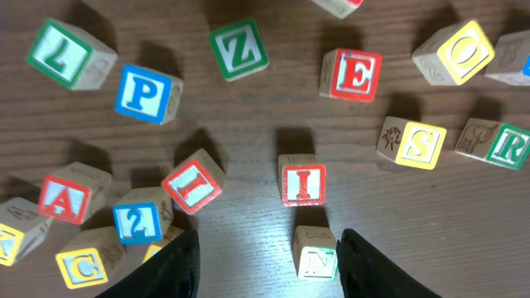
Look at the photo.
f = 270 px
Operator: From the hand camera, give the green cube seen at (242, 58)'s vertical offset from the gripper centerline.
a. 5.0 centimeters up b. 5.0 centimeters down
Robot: a. 5.0 centimeters up
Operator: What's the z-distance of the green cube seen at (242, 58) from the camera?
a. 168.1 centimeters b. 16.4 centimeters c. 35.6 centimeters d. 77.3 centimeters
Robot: b. 16.4 centimeters
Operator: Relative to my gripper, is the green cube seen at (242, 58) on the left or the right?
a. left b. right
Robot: a. left
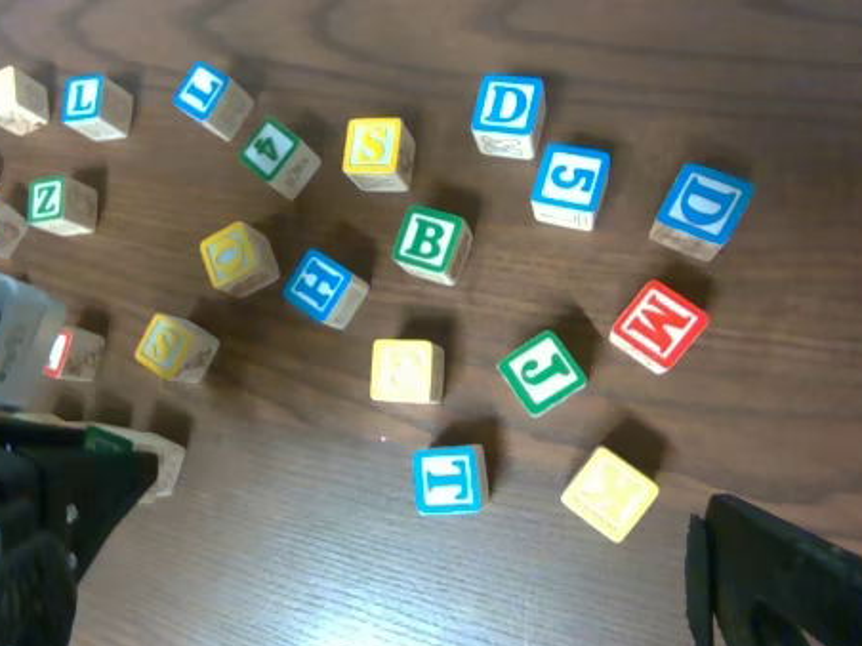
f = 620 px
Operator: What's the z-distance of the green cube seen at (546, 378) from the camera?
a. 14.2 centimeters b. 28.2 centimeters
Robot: b. 28.2 centimeters
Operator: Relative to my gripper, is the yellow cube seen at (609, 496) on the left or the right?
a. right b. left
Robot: a. right
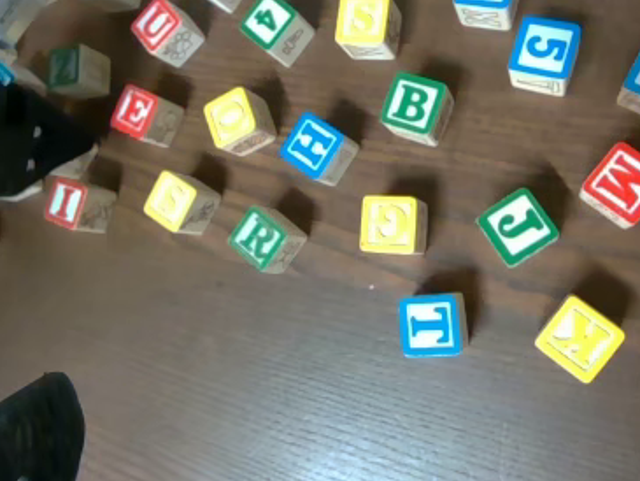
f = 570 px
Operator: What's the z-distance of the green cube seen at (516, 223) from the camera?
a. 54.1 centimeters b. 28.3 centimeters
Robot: b. 28.3 centimeters
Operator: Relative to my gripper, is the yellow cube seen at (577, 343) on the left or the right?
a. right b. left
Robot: a. right
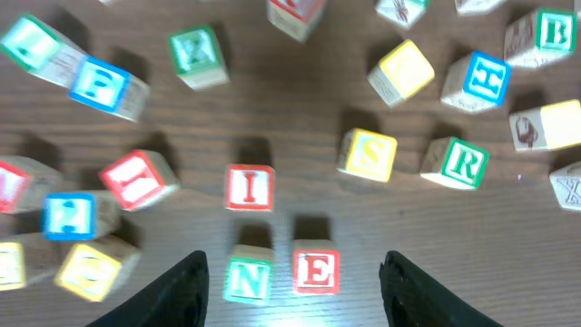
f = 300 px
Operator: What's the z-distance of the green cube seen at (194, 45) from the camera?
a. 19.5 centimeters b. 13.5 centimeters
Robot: a. 19.5 centimeters
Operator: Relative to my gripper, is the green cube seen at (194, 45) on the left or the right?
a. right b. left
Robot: b. left
